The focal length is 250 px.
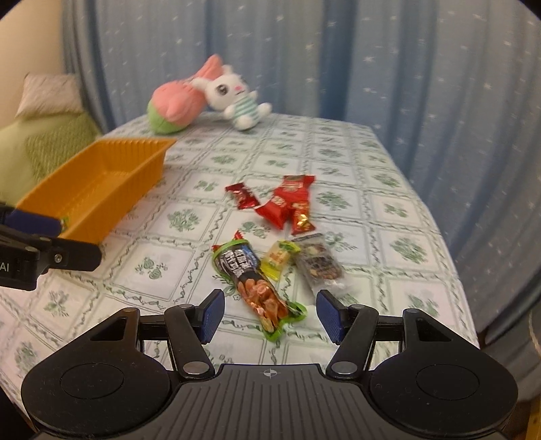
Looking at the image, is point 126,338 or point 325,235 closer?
point 126,338

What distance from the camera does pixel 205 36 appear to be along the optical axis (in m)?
0.727

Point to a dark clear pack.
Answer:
(318, 262)

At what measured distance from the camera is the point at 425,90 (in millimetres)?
573

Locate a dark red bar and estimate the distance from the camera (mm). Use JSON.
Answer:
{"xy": [243, 196], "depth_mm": 345}

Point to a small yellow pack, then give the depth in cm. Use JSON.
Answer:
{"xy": [278, 259], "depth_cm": 25.6}

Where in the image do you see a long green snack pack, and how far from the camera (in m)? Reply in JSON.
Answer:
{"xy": [253, 284], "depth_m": 0.219}

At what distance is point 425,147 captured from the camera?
67.0 cm

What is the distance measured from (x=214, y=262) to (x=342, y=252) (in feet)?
0.473

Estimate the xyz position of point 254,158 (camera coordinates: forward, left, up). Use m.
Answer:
(0.452, 0.028, 0.140)

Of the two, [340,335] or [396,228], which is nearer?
[340,335]

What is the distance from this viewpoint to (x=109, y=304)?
218 mm

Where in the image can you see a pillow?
[50, 94]

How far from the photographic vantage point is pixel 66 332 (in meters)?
0.185

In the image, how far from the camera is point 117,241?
0.289 meters

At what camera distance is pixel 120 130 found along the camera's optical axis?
630 mm

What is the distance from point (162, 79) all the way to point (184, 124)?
0.566m

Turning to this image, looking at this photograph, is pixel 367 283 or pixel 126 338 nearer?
pixel 126 338

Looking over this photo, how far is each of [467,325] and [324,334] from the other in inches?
6.56

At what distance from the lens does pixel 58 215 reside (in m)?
0.327

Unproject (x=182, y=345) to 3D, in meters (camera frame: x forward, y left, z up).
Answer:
(0.067, 0.026, -0.033)

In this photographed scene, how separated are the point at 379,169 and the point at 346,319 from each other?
42.2cm
